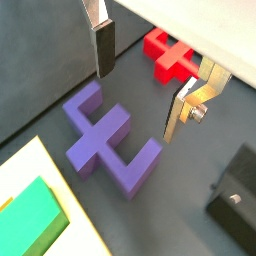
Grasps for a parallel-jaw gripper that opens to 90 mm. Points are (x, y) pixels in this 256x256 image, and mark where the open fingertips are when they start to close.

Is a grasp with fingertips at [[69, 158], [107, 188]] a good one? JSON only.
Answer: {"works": false, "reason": "off_balance"}

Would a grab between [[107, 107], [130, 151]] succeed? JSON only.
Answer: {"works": true}

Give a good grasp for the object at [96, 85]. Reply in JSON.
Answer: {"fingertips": [[96, 120], [131, 145]]}

